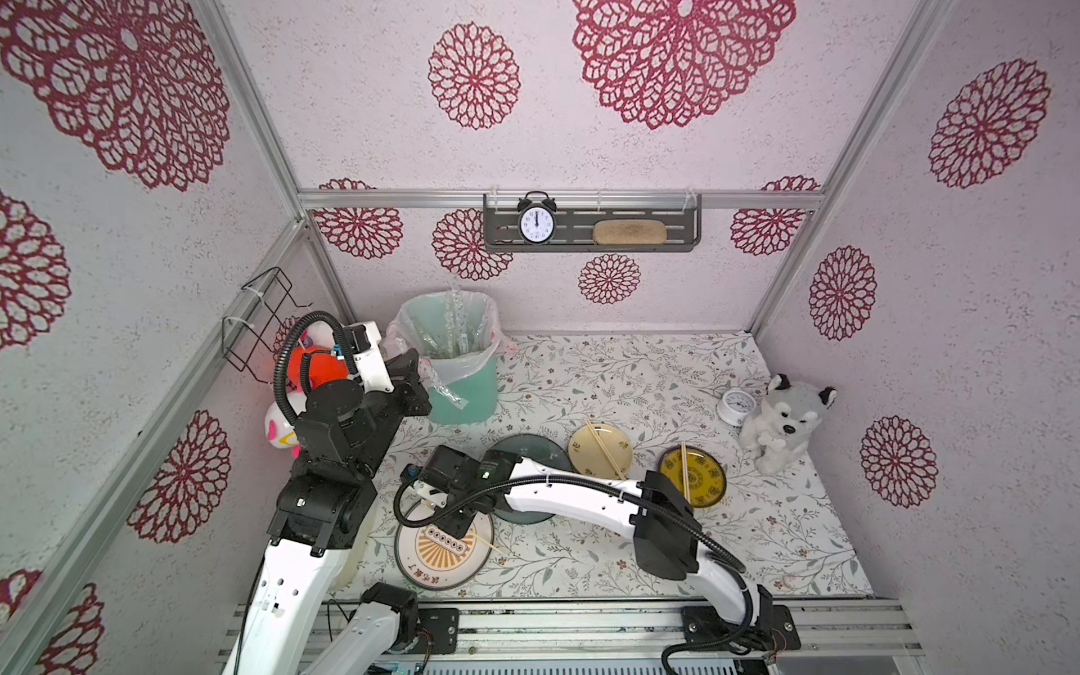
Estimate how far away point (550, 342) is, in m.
1.222
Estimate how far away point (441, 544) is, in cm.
85.2
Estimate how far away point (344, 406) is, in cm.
42.8
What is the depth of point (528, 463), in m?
0.589
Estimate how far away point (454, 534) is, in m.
0.707
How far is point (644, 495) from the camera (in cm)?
52.3
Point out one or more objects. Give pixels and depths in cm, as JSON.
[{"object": "clear plastic chopstick wrapper", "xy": [458, 401], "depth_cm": 66.7}, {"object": "white orange patterned plate", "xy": [428, 554], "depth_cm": 83.9}, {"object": "green trash bin with bag", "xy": [457, 340], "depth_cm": 93.1}, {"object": "dark green glass plate", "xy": [538, 449], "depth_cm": 98.7}, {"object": "cream round plate", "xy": [586, 456], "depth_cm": 97.1}, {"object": "white plush doll yellow glasses", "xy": [282, 433], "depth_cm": 80.9}]
